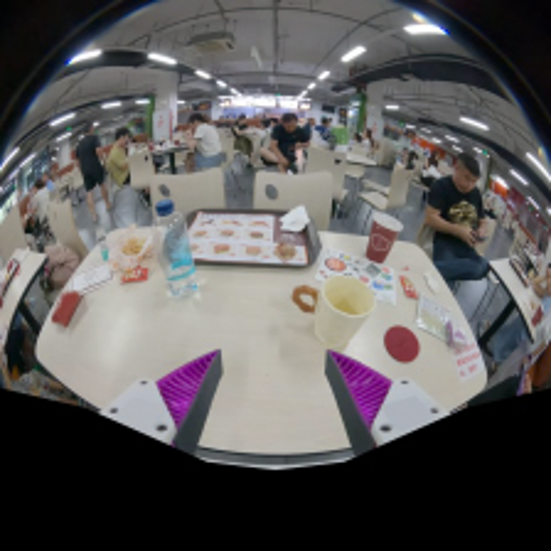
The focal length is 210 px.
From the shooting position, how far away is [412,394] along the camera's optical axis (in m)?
0.07

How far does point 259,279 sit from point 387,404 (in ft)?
1.39

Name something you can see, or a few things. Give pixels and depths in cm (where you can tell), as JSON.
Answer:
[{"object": "red cup", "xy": [382, 237], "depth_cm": 51.2}, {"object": "pale round table", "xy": [234, 333], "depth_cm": 37.6}, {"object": "doughnut-like ring", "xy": [306, 298]}, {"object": "red lid", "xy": [402, 345], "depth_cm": 36.4}, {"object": "clear water bottle", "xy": [178, 259]}, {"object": "cream-coloured cup", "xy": [345, 308]}]

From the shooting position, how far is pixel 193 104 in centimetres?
510.0

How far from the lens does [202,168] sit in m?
2.46

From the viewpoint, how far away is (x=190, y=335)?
36.0cm

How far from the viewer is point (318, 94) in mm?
5224

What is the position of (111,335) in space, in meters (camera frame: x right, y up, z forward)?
(-0.337, -0.126, 0.326)

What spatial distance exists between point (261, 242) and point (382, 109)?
7.51 m

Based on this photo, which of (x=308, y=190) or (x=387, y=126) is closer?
(x=308, y=190)

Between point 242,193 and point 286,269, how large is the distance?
270.0cm

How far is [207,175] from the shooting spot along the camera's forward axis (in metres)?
0.79

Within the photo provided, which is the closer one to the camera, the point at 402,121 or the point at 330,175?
the point at 330,175

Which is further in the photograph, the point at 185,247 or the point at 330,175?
the point at 330,175

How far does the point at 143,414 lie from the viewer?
6.1 cm

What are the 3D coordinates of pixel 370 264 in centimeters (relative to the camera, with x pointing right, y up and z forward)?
(26.0, 2.8, 55.9)

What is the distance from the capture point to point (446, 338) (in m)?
0.37

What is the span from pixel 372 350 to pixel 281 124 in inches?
104.65
